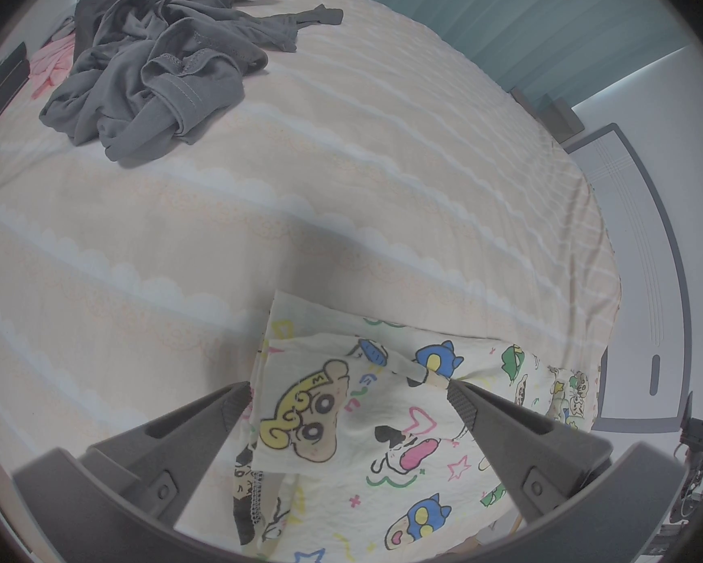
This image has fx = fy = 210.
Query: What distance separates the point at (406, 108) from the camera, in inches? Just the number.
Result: 8.3
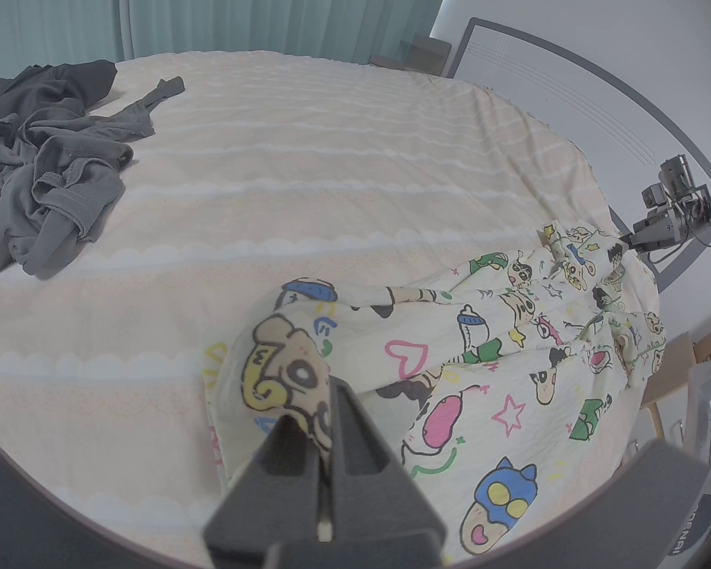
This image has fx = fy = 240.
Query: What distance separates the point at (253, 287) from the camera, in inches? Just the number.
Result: 5.8
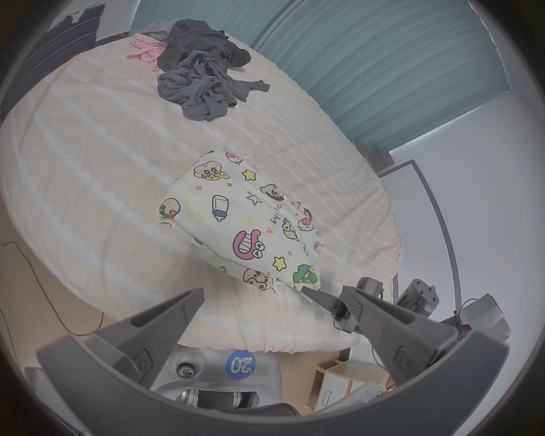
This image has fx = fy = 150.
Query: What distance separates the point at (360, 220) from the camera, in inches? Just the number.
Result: 24.0
